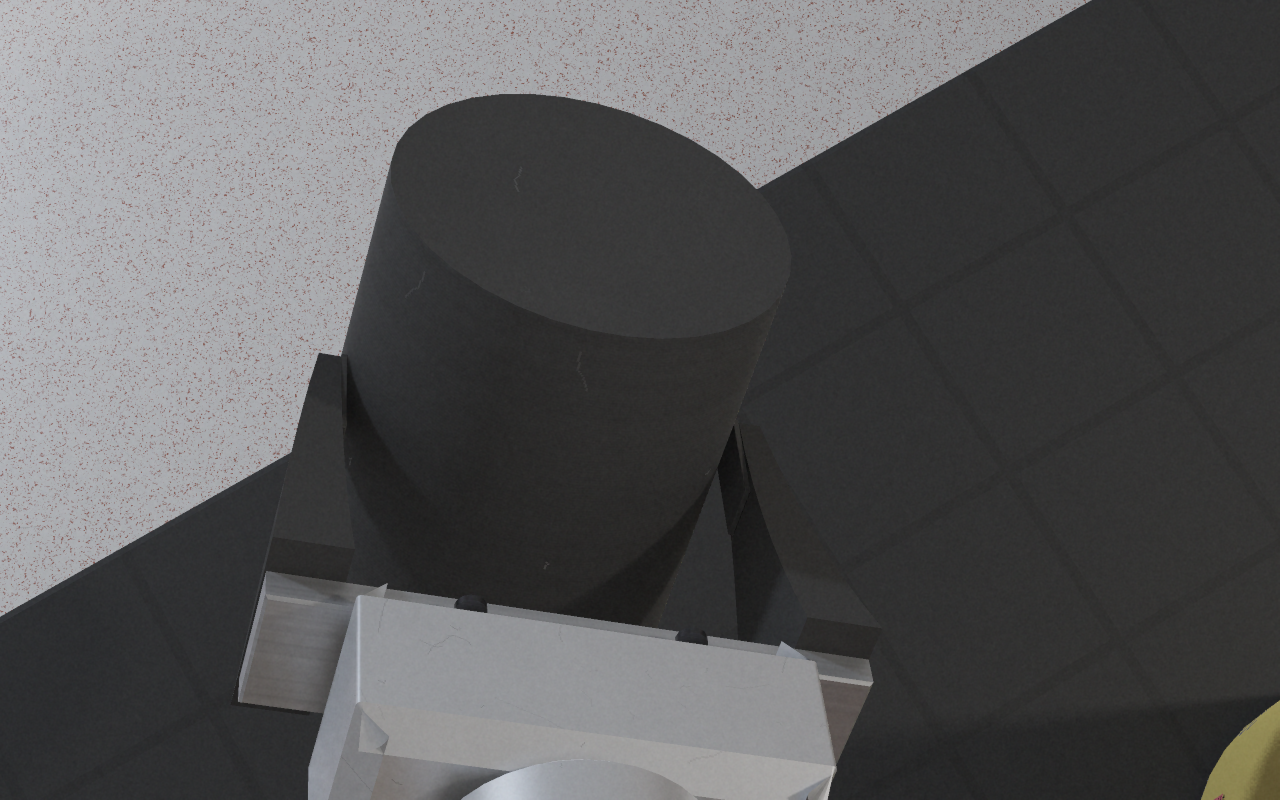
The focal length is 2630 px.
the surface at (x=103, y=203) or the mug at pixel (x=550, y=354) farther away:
The surface at (x=103, y=203).
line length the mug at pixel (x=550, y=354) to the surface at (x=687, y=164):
5.9 centimetres.
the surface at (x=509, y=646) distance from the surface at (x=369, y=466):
7.1 centimetres.
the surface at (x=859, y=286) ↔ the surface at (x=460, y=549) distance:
19.0 centimetres.
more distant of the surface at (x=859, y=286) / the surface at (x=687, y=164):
The surface at (x=859, y=286).
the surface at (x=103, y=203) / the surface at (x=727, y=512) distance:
96.6 centimetres.
